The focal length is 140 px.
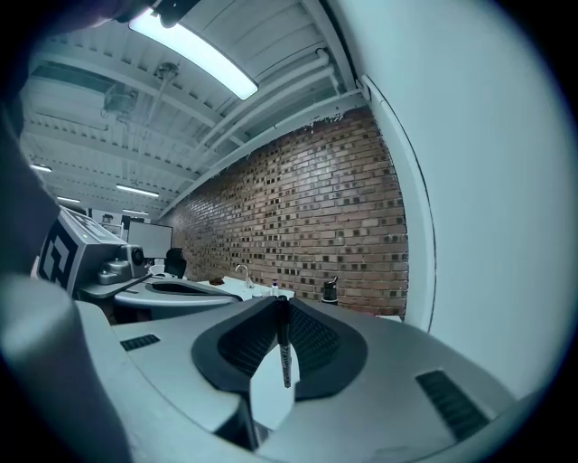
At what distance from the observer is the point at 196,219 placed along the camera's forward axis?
2341 mm

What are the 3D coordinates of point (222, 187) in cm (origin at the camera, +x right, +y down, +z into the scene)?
(-101.0, -65.9, 194.5)

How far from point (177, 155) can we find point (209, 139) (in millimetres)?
1172

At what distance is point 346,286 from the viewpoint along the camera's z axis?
89.4 cm

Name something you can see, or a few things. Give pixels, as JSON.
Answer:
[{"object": "slim black pen", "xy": [283, 348]}]

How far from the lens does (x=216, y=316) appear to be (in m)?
0.064

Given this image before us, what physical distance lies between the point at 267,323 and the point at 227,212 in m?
1.891

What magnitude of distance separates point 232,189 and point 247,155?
52.5 cm

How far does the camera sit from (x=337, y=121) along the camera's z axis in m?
1.072

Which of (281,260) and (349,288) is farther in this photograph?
(281,260)

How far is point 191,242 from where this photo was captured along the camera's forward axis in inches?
92.44

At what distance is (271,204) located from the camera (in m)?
1.352

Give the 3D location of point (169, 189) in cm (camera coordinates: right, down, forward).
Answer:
(-377.6, -130.0, 344.5)

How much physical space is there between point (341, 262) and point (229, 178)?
1.853 m

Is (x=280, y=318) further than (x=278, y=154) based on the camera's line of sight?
No

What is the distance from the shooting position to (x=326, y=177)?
107.6cm

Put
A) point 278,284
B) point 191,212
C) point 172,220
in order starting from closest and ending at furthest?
point 278,284 < point 191,212 < point 172,220

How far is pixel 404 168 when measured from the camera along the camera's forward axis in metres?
0.611
